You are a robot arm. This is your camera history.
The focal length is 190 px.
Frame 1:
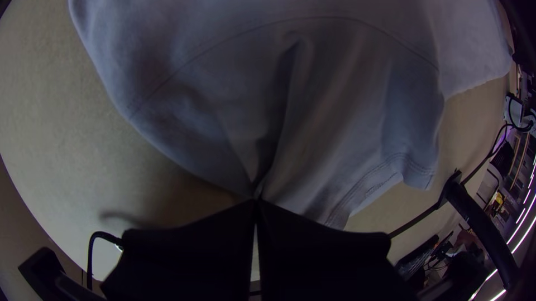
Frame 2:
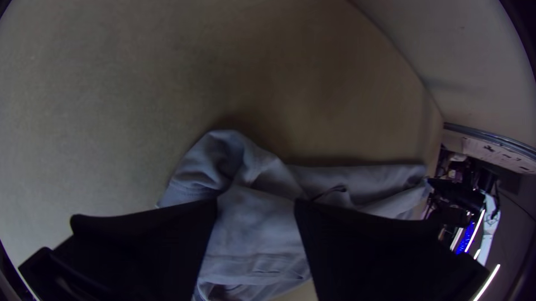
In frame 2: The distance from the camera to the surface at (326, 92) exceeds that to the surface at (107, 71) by 8.9 cm.
